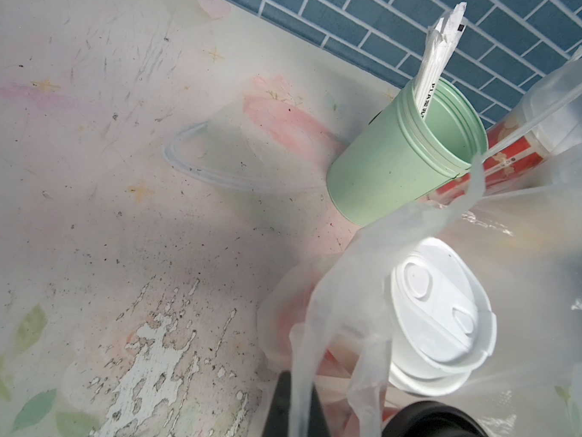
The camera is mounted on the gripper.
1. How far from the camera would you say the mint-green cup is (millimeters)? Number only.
279
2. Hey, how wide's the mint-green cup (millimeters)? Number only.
94
